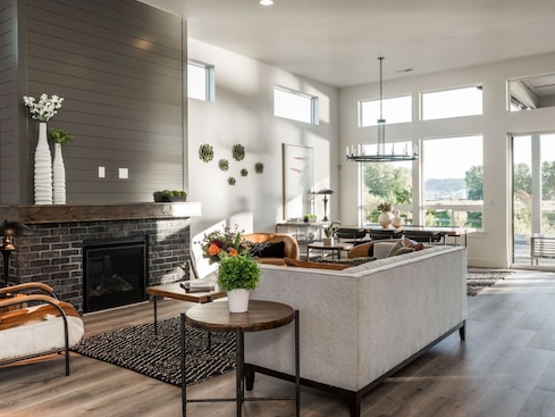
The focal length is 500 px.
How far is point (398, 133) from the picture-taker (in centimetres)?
973

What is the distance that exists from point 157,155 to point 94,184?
3.09 ft

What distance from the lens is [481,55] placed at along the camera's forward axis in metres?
8.12

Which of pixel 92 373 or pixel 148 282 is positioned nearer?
pixel 92 373

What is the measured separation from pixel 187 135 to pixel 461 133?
503 cm

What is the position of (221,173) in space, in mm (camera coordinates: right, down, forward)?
(-822, -521, 7487)

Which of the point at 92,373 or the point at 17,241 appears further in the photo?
the point at 17,241

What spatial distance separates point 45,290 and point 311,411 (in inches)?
96.7

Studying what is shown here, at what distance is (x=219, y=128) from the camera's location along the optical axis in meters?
7.46

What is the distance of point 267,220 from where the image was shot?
27.6 ft

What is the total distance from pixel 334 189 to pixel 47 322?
7.40m

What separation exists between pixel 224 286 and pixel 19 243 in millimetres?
3023

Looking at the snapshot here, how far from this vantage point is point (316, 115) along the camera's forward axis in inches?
388

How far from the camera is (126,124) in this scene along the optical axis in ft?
19.1

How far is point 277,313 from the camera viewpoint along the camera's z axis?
2.71 m

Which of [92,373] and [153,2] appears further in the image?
[153,2]

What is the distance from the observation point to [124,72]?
19.1 ft

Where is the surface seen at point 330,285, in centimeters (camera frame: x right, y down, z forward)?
(30, 43, 282)

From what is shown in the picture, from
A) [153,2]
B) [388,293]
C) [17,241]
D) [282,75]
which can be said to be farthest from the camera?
[282,75]

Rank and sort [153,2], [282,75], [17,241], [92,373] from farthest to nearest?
[282,75], [153,2], [17,241], [92,373]

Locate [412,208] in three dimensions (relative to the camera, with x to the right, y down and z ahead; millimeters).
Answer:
(2561, 0, 9531)

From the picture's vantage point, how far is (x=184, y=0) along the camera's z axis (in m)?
5.80

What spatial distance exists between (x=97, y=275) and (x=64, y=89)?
1983 mm
